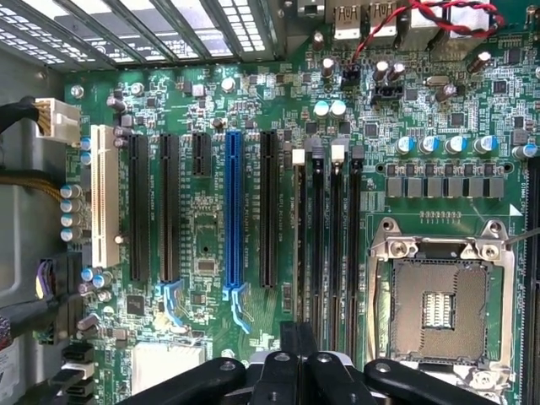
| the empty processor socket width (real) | 1.9 inches |
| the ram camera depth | 7.6 inches |
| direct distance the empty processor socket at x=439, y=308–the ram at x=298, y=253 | 3.3 inches |
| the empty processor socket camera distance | 7.3 inches |
